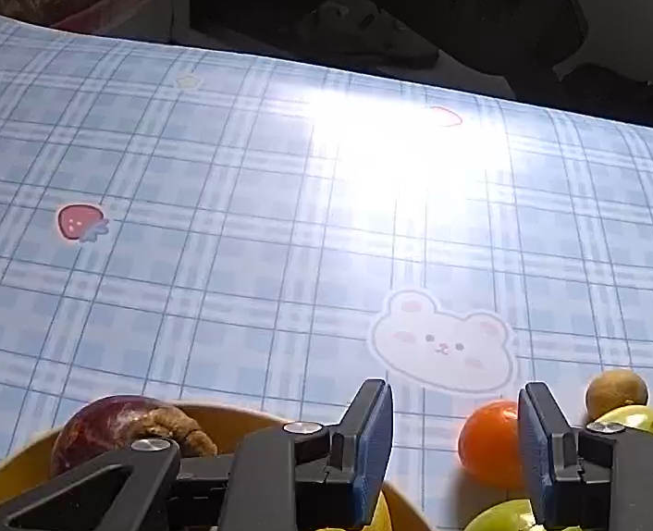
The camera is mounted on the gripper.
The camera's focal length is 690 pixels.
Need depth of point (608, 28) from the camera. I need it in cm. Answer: 108.4 cm.
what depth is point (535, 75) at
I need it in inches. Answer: 38.4 in.
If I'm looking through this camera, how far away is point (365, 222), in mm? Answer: 341 mm.
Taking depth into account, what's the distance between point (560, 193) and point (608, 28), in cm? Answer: 88.3 cm.
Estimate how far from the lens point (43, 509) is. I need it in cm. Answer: 8.1 cm.
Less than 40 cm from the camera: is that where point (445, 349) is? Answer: Yes.
